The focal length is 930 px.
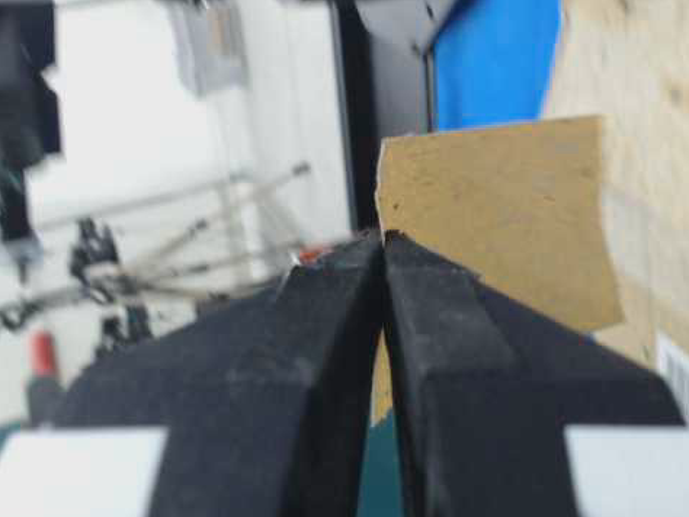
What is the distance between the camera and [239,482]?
0.246 feet

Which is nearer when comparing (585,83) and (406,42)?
(585,83)

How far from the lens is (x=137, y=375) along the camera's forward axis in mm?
93

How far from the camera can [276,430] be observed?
82mm

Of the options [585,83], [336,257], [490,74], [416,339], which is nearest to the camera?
[416,339]

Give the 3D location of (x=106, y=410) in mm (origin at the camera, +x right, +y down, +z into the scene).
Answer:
(-21, 14, 84)

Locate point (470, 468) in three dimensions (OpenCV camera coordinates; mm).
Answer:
(10, 17, 75)

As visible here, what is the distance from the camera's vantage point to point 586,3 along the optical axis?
23.6 cm

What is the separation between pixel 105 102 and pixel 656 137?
3.920 metres

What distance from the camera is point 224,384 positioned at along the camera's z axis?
0.303ft

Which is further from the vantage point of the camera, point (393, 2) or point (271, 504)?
point (393, 2)

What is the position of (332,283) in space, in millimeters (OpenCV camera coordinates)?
(-2, 4, 129)

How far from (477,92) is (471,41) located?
0.093ft

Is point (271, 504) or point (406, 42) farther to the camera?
point (406, 42)

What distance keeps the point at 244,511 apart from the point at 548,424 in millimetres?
27

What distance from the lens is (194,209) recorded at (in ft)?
13.515

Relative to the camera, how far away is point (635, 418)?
0.259ft

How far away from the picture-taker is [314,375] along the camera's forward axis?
3.72 inches

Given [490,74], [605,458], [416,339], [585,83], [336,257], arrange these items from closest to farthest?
[605,458] < [416,339] < [336,257] < [585,83] < [490,74]

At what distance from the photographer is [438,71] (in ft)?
1.814

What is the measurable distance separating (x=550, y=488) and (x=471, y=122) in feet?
1.547

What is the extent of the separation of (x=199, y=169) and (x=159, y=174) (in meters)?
0.178
